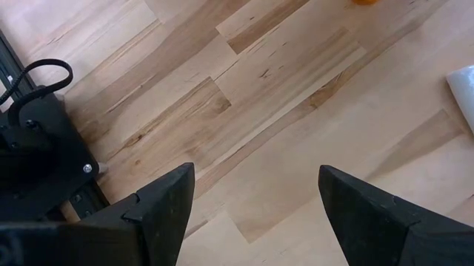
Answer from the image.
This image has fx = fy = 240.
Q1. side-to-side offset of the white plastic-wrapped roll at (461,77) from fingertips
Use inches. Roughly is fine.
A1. 8 inches right

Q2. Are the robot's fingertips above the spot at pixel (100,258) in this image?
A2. yes

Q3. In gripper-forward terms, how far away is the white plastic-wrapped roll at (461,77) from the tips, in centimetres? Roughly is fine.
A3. approximately 14 centimetres

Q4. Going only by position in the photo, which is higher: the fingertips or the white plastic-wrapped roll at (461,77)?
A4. the white plastic-wrapped roll at (461,77)

